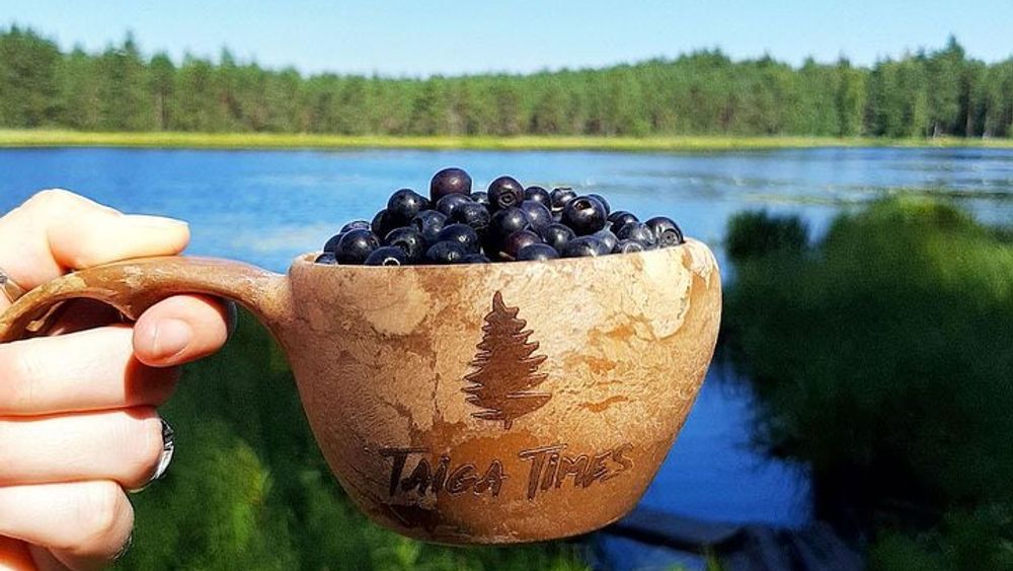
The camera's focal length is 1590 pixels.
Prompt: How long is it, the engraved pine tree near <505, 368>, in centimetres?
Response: 2.6

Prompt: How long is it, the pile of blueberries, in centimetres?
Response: 7.0

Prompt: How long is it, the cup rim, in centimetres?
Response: 8.4

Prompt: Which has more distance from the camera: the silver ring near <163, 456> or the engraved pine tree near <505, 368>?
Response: silver ring

